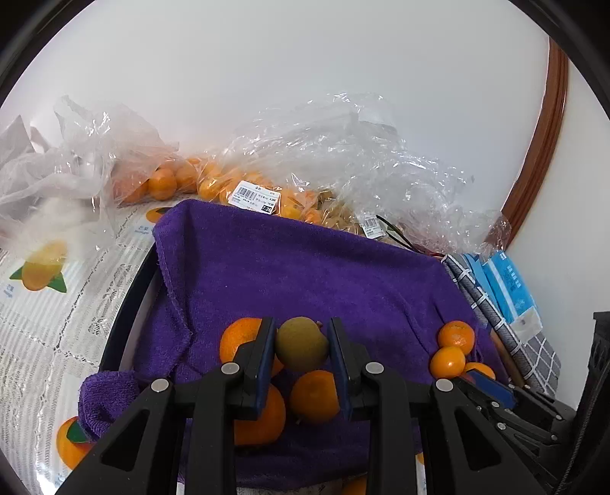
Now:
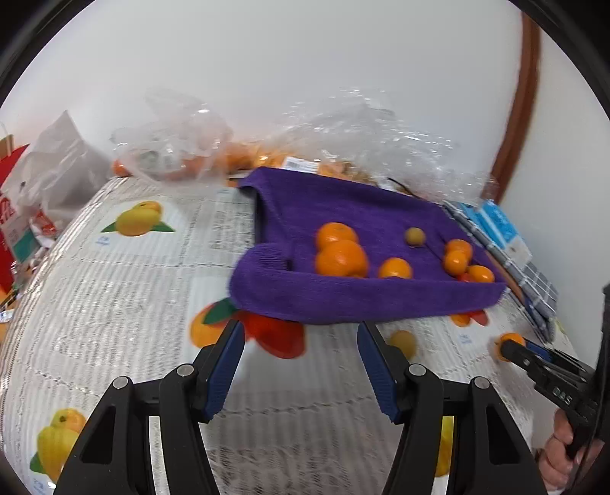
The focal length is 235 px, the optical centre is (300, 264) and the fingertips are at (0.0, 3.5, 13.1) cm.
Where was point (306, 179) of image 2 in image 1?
[250, 220]
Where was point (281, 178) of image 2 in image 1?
[213, 218]
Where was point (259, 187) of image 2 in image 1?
[159, 241]
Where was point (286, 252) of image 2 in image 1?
[171, 360]
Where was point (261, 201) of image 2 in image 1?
[157, 264]
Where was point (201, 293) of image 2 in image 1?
[68, 397]
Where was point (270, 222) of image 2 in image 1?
[166, 299]
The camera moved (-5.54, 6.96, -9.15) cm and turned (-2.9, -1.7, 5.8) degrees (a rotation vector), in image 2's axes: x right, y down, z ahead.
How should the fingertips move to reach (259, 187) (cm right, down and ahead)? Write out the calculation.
Same point in image 1: (159, 241)
Lens distortion: too large to triangulate
Depth by eye ≈ 24.5 cm
Right of the camera ≈ -4.5 cm
Down from the camera ≈ -8.5 cm
Offset = (right, down, depth) − fingertips = (-4.5, -8.5, 24.5) − (0.0, 3.5, 13.1) = (-4.5, -12.0, 11.4) cm
Would closing now pinch that exact spot? no
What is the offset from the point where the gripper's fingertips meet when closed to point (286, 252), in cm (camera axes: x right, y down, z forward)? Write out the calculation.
Same point in image 1: (171, 360)
Lens distortion: too large to triangulate
Depth by eye ≈ 20.7 cm
Right of the camera = (x − centre x) × depth / focal length = (286 − 300) × 20.7 / 235 = -1.2 cm
Down from the camera = (y − centre y) × depth / focal length = (252 − 264) × 20.7 / 235 = -1.1 cm
Offset = (right, down, depth) − fingertips = (-1.2, -1.1, 20.7) − (0.0, 3.5, 13.1) = (-1.2, -4.6, 7.6) cm
Would closing now pinch that exact spot? no
